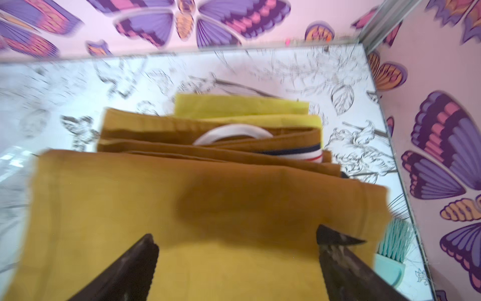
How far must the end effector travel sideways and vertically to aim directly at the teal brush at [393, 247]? It needs 0.248m right and 0.165m down.
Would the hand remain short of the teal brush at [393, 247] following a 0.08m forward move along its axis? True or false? true
